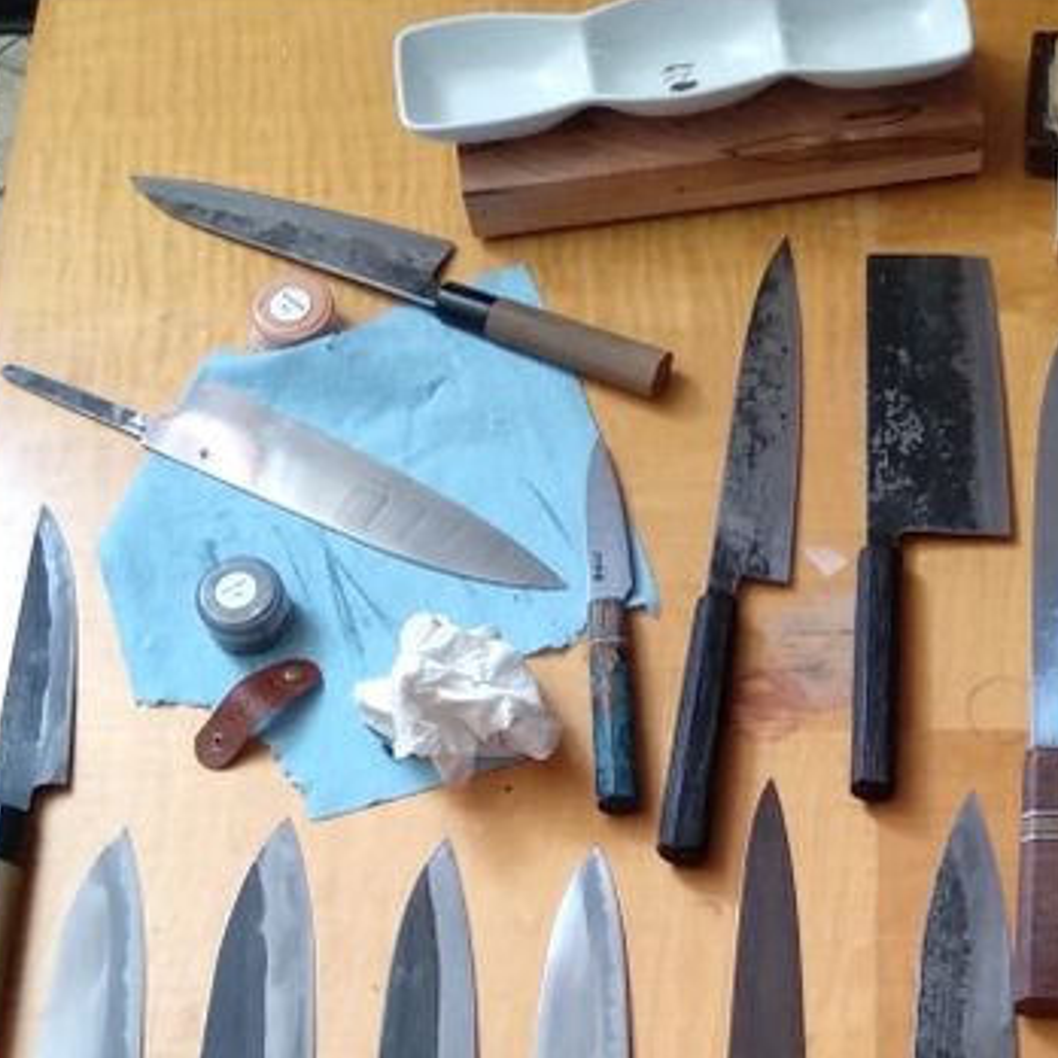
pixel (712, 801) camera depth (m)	1.31
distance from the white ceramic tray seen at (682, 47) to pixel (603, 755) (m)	0.35
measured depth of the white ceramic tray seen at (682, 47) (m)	1.44
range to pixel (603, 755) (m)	1.32
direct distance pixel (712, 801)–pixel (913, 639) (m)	0.11
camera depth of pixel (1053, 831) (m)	1.29
